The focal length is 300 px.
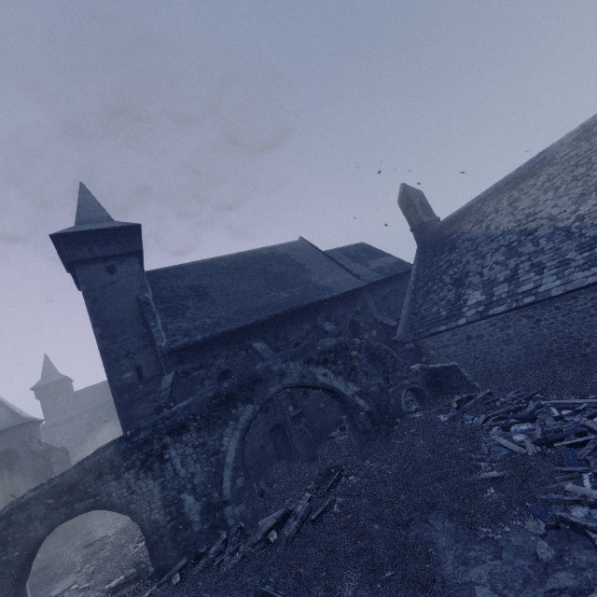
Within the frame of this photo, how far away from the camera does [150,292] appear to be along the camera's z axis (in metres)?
17.3

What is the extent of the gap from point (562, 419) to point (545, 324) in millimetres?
4973

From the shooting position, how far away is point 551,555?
471cm

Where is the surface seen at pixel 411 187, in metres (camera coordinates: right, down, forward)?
(8.42, -8.21, 22.17)

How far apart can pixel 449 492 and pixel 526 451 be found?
6.97ft

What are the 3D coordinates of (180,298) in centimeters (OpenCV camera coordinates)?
(-675, 3, 1708)

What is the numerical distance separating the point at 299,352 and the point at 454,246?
1226 cm

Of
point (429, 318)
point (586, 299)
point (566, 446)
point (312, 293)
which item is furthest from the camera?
point (312, 293)

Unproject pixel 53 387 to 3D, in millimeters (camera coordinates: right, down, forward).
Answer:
(-35248, 12823, 42969)

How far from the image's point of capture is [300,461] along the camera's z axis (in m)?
14.3

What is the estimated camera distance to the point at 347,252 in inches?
1008

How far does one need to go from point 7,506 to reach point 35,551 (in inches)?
57.3

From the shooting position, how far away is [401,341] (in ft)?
58.3

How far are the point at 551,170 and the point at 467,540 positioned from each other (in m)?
16.4

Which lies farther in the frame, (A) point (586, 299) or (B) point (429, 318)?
(B) point (429, 318)

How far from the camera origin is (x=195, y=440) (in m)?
9.73

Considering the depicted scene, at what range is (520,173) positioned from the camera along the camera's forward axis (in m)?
16.2

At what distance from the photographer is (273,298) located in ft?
59.0

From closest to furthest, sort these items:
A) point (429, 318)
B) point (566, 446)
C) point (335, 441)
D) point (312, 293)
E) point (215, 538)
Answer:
1. point (566, 446)
2. point (215, 538)
3. point (335, 441)
4. point (429, 318)
5. point (312, 293)

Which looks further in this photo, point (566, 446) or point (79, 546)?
point (79, 546)

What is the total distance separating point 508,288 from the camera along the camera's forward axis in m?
13.0

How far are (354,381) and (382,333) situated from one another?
314 inches

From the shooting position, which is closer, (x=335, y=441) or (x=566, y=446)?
(x=566, y=446)
